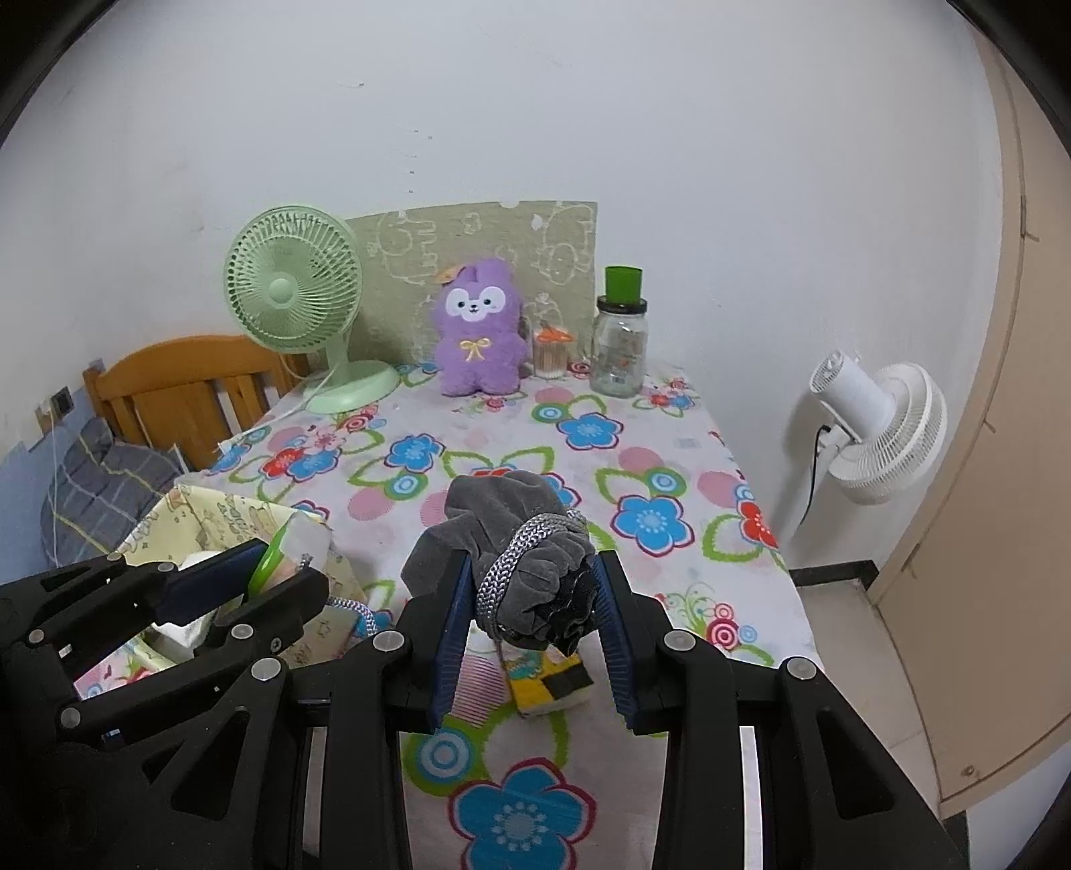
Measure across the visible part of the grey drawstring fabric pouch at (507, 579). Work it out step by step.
Physical span: about 4.6 cm
Endpoints: (482, 627), (554, 492)
Span in pixels = sqrt((554 - 482)^2 + (627 - 492)^2) = 153 px
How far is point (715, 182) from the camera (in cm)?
51.3
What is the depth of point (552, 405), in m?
0.575
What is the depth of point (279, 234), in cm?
39.6
